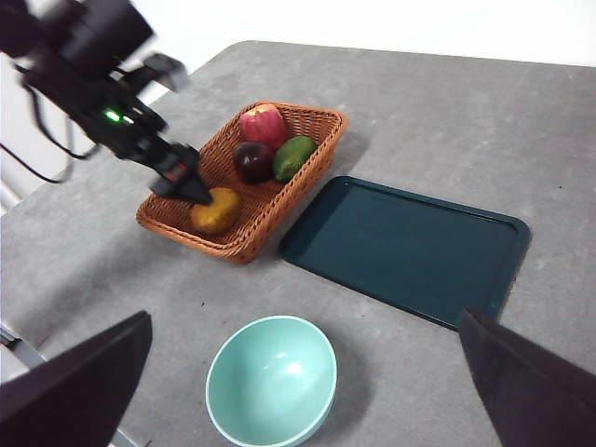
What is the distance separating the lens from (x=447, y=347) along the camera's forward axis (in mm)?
414

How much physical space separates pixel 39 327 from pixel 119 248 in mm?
142

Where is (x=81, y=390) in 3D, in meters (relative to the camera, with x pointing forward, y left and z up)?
(0.091, 0.048, -0.036)

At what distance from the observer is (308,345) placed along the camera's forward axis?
419 mm

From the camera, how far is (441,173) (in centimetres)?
57.8

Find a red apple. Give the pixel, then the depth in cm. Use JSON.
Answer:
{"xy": [263, 124], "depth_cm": 63.3}

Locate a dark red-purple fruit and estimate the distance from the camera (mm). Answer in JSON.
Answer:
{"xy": [252, 161], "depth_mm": 595}

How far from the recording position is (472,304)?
0.435 metres

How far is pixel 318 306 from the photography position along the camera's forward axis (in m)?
0.479

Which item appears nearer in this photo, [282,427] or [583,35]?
[282,427]

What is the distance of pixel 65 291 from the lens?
586 millimetres

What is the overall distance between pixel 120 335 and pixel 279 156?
502 millimetres

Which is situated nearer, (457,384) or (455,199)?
(457,384)

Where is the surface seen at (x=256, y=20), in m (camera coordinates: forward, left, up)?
(0.985, 0.114, 0.471)

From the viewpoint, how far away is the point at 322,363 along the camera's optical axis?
1.338 ft

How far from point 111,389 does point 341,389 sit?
34.3cm

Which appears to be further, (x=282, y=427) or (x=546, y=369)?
(x=282, y=427)

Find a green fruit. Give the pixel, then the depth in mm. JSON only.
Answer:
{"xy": [295, 156], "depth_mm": 584}

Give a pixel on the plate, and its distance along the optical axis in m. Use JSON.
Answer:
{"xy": [405, 246], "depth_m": 0.504}

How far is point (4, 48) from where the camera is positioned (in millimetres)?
372

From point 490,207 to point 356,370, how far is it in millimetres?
262
